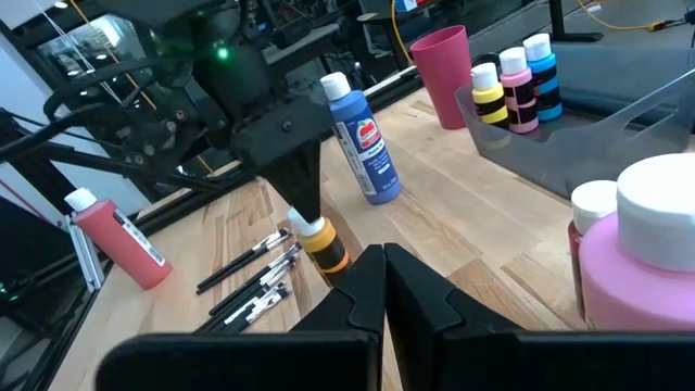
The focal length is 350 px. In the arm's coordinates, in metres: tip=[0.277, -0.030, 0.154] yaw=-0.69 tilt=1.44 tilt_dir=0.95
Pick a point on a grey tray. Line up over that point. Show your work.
Grey tray: at (623, 83)
Spot straight below the gripper: below the picture
Gap right in the picture ~ 0.250 m
Gap up in the picture ~ 0.304 m
Picture right, in the arm's axes = (cos(yaw), sin(yaw)) = (cos(-0.69), sin(-0.69)) = (0.771, -0.637)
Picture up, in the arm's axes = (-sin(yaw), cos(yaw)) = (0.637, 0.771)
Move = gap right * picture right + gap up * picture up = 0.250 * (0.771, -0.637) + 0.304 * (0.637, 0.771) = (0.386, 0.075) m
Target = tip + move = (0.277, -0.030) + (0.386, 0.075) = (0.663, 0.045) m
Distance to move = sqrt(0.386**2 + 0.075**2) = 0.393 m
Lined up before the move (within 0.02 m)? 0.393 >= 0.02, so no
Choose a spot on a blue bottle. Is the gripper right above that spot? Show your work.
Blue bottle: at (355, 128)
Spot straight below the gripper: below the picture
Gap right in the picture ~ -0.034 m
Gap up in the picture ~ 0.296 m
Picture right, in the arm's axes = (cos(yaw), sin(yaw)) = (cos(-0.69), sin(-0.69)) = (0.771, -0.637)
Picture up, in the arm's axes = (-sin(yaw), cos(yaw)) = (0.637, 0.771)
Move = gap right * picture right + gap up * picture up = -0.034 * (0.771, -0.637) + 0.296 * (0.637, 0.771) = (0.162, 0.250) m
Target = tip + move = (0.277, -0.030) + (0.162, 0.250) = (0.439, 0.220) m
Distance to move = sqrt(0.162**2 + 0.250**2) = 0.298 m
Lined up (within 0.02 m)? 0.298 >= 0.02, so no
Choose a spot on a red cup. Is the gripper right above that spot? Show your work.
Red cup: at (440, 50)
Spot straight below the gripper: below the picture
Gap right in the picture ~ 0.095 m
Gap up in the picture ~ 0.411 m
Picture right, in the arm's axes = (cos(yaw), sin(yaw)) = (cos(-0.69), sin(-0.69)) = (0.771, -0.637)
Picture up, in the arm's axes = (-sin(yaw), cos(yaw)) = (0.637, 0.771)
Move = gap right * picture right + gap up * picture up = 0.095 * (0.771, -0.637) + 0.411 * (0.637, 0.771) = (0.335, 0.256) m
Target = tip + move = (0.277, -0.030) + (0.335, 0.256) = (0.612, 0.226) m
Distance to move = sqrt(0.335**2 + 0.256**2) = 0.422 m
Lined up (within 0.02 m)? 0.422 >= 0.02, so no
